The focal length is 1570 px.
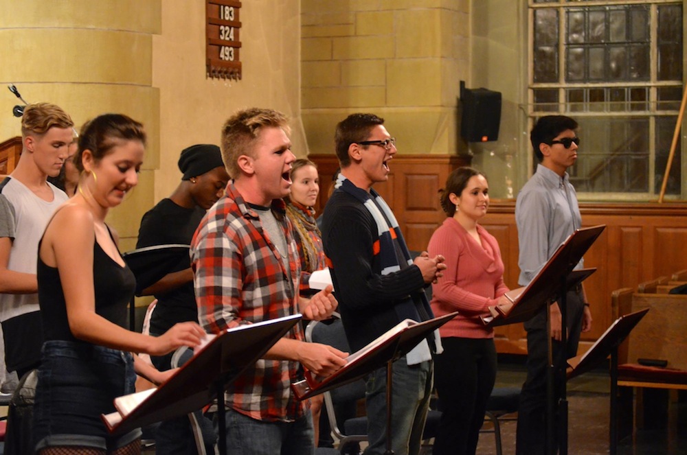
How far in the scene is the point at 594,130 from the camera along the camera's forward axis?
13.6 metres

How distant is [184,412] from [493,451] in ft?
17.6

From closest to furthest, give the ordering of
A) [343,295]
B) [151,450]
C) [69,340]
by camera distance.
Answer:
[69,340] → [343,295] → [151,450]

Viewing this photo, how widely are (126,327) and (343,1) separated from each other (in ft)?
33.3

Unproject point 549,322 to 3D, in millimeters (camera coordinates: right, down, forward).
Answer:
(819, 379, 6246)

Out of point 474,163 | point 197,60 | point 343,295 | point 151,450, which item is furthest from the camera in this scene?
point 474,163

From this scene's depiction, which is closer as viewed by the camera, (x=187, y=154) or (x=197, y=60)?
(x=187, y=154)

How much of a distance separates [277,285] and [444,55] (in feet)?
30.6

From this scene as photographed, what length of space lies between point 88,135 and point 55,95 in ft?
22.0

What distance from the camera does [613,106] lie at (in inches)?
536

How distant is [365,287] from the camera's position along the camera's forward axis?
5.13 meters

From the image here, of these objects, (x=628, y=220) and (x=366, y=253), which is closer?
(x=366, y=253)

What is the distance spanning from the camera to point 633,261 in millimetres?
12066

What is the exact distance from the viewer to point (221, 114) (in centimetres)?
1187

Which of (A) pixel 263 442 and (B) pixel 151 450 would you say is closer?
(A) pixel 263 442

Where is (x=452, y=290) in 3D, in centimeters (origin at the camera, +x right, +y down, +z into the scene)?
(46, 27, 670)

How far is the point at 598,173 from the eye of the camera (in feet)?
44.8

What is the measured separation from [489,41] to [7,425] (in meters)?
10.4

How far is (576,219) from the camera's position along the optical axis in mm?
7636

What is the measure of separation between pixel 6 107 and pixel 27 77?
0.24 m

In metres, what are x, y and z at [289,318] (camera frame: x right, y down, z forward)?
(-0.12, 0.20, 3.41)

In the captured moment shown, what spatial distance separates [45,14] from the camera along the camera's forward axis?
1025cm

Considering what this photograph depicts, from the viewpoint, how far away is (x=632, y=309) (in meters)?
9.20
